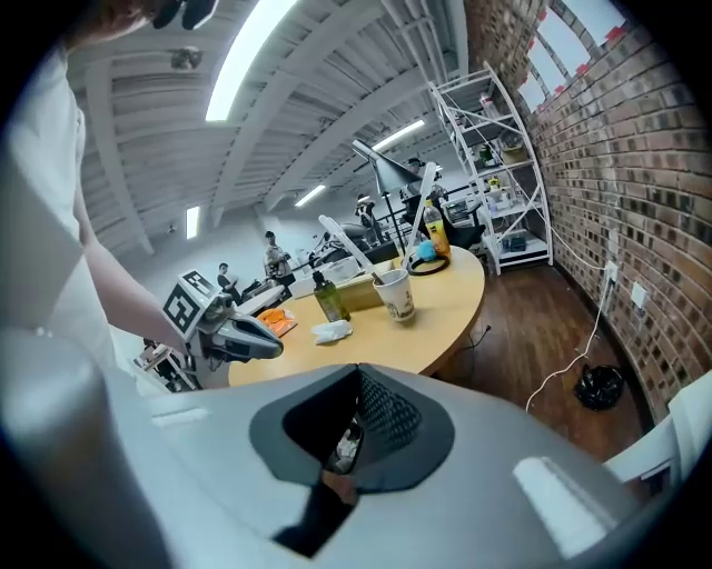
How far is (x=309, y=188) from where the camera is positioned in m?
4.788

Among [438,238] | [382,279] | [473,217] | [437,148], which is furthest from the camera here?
[437,148]

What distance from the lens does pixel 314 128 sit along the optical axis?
2485 mm

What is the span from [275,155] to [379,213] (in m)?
3.326

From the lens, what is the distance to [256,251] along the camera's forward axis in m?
4.256

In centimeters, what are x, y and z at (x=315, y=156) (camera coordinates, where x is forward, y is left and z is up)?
(314.6, 92.6, 278.4)

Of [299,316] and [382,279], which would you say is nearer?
[382,279]

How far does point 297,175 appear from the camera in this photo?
11.801 ft

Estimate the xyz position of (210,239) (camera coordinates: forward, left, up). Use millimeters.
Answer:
(3443, 3762, 1094)

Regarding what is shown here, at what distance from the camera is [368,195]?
4.930 meters

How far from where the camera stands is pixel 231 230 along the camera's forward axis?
386.8 cm

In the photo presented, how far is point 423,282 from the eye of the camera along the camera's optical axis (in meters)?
0.467

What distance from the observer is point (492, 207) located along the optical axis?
4.356 ft

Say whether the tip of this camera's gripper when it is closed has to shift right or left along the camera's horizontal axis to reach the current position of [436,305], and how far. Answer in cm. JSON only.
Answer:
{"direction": "right", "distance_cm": 18.1}

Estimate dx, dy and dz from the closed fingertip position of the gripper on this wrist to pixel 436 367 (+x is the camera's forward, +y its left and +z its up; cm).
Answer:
(12.4, -13.0, -8.0)

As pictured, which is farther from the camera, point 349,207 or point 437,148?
point 349,207

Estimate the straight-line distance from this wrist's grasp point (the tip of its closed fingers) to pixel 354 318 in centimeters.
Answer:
34.9

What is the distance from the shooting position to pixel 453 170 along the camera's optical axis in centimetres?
376.3

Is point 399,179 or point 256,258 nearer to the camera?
point 399,179

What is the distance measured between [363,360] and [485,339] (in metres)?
1.120

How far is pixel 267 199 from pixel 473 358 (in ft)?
18.942

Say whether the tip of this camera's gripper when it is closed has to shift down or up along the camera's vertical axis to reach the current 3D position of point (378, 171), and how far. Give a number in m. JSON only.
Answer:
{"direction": "up", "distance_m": 0.427}

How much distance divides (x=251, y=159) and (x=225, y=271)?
8.359 feet

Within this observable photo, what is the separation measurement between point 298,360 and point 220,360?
0.181 meters

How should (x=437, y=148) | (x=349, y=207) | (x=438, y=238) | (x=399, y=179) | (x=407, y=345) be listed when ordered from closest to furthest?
(x=407, y=345) < (x=399, y=179) < (x=438, y=238) < (x=437, y=148) < (x=349, y=207)

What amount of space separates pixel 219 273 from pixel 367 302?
169.97 inches

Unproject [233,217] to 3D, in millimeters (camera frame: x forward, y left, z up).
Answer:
(3927, 3495, 1825)
